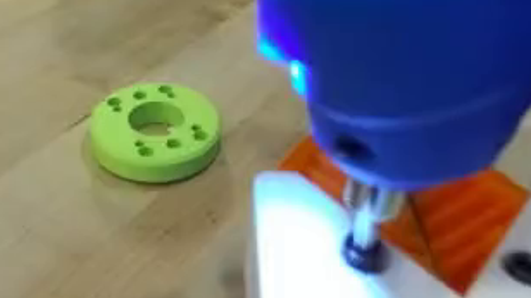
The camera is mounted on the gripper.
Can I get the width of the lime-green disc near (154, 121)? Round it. about 8 centimeters
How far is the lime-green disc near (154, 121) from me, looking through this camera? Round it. about 44 centimeters
